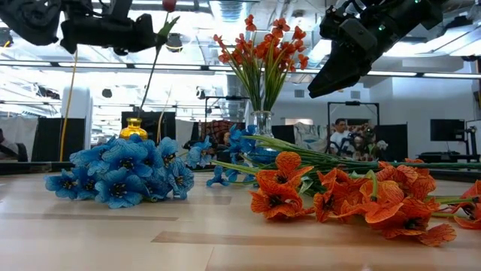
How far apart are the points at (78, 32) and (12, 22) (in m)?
0.095
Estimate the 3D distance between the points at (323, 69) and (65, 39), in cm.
47.5
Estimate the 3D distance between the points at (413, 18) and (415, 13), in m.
0.006
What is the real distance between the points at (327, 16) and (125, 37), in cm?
41.1
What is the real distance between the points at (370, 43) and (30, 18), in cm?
53.7
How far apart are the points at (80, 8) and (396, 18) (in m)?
0.563
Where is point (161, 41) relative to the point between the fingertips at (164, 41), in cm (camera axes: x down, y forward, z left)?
0.6, -1.6, 0.4
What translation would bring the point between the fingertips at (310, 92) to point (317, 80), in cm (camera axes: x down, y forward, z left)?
-1.4, -3.6, -0.2
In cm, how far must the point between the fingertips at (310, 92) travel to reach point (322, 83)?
4.0
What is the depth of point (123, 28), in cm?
52.4
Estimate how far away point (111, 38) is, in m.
0.512
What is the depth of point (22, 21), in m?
0.413
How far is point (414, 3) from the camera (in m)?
0.357
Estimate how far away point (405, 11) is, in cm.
36.0
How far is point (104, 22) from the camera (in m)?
0.500
